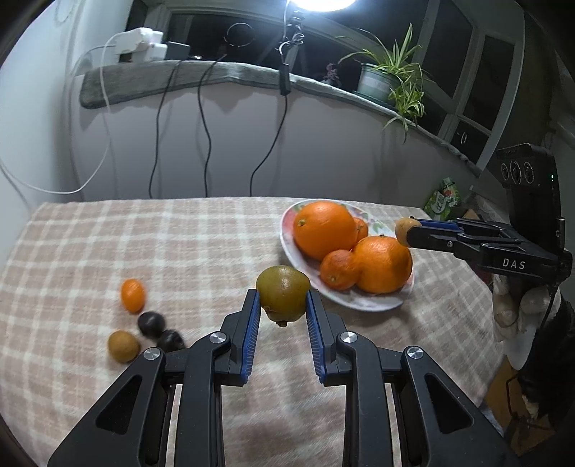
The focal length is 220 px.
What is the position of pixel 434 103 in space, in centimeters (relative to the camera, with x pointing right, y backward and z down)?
(126.5, -126.2, -113.1)

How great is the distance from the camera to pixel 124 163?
366 millimetres

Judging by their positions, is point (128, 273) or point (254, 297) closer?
point (254, 297)

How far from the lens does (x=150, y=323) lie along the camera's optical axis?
0.142 m

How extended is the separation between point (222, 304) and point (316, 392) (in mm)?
115

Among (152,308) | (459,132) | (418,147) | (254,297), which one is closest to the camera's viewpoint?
(254,297)

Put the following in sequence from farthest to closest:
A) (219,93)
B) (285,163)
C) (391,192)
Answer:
(391,192) > (285,163) > (219,93)

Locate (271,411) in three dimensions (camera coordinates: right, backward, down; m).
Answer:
(-0.009, -0.128, 0.129)

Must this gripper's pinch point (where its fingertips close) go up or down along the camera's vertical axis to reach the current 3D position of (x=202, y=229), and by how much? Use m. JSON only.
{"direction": "up", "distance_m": 0.046}

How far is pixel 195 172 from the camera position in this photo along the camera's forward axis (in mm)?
449

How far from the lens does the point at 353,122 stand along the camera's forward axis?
1.540 feet

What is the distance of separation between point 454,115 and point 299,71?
76.12 inches

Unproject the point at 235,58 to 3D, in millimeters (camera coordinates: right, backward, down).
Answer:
(-105, -358, -399)

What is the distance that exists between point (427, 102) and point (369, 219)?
176.6 cm

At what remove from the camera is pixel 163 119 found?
34.0cm

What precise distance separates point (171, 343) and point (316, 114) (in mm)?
490

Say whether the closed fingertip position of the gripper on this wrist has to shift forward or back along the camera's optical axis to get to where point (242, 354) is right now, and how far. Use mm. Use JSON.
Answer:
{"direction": "back", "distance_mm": 57}

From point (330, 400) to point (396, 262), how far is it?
5.63 inches

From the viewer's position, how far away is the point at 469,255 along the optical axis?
0.118m

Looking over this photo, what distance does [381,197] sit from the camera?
2.278ft

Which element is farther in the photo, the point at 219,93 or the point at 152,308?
the point at 219,93

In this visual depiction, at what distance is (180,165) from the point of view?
1.396ft

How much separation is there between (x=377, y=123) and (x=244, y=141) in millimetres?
347

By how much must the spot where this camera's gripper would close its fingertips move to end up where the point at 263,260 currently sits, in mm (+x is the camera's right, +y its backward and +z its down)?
(-22, -114, -11)

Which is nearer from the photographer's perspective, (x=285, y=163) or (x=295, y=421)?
(x=295, y=421)

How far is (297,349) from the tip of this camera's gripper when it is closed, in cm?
7.8

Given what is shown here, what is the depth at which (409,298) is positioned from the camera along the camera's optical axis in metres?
0.253
